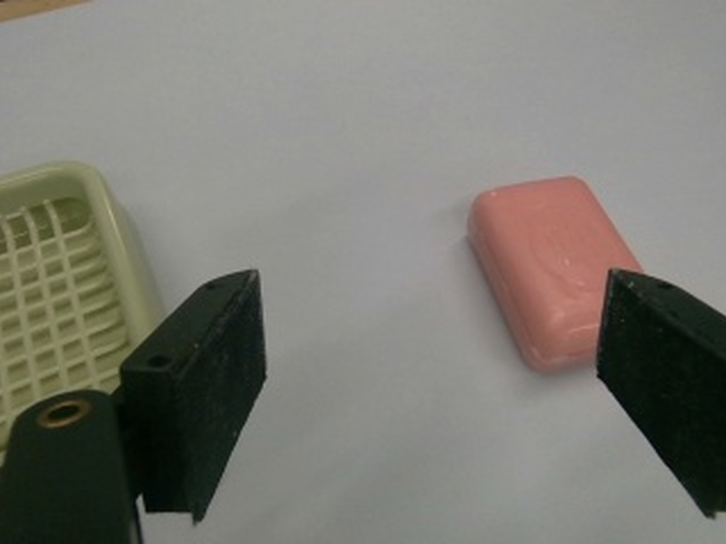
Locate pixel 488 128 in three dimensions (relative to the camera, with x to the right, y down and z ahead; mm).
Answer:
(69, -79, 268)

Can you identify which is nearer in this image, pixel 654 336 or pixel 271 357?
pixel 654 336

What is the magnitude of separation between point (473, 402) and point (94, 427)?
0.145 meters

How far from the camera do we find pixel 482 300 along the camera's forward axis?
207 millimetres

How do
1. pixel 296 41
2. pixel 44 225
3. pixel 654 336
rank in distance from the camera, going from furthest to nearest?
pixel 296 41 → pixel 44 225 → pixel 654 336

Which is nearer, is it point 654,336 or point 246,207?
point 654,336

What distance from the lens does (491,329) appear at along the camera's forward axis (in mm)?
200

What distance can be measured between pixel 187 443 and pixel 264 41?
29.7 cm

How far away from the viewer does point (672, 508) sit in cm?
16.2

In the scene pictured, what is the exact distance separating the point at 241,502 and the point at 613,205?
211mm

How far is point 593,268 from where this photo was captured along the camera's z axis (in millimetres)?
183

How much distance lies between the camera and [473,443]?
0.573 ft

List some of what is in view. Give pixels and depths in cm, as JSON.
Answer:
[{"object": "dish", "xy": [1, 307], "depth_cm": 18.8}, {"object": "soap", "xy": [552, 266], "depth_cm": 18.3}]

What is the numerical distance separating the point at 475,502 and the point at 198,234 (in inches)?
6.27

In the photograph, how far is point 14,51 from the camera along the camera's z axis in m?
0.299

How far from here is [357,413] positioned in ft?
0.593

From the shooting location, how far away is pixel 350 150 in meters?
0.257

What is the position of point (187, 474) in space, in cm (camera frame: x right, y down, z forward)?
(-2.4, 2.8, 6.9)
